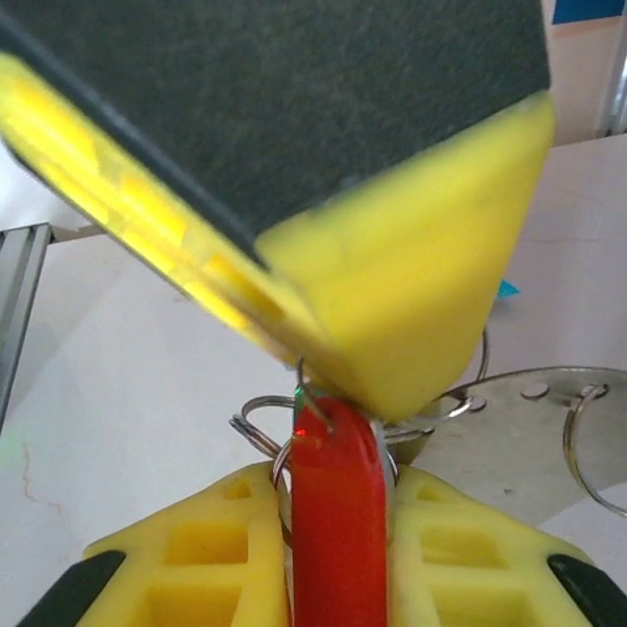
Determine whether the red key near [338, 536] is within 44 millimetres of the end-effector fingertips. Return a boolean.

True

